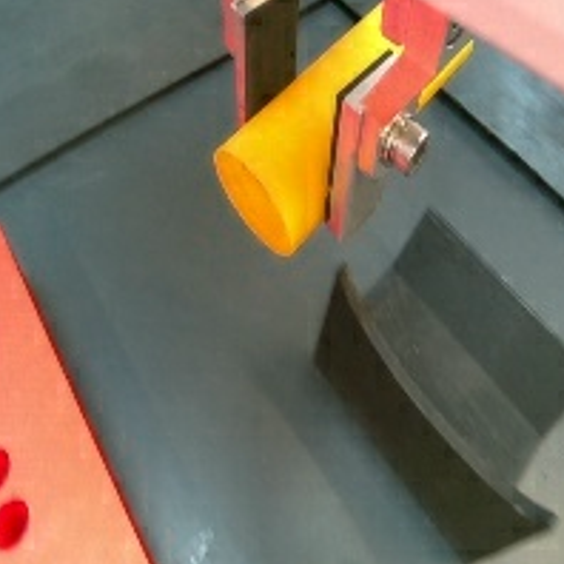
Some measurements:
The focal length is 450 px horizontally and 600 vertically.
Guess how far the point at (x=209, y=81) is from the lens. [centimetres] 37.8
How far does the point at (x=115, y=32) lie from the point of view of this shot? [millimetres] 332
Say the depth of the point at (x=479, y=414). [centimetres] 27.1
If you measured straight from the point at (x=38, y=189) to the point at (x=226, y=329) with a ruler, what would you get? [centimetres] 15.9
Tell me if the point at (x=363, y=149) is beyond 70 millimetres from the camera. Yes.
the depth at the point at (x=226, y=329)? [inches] 11.2
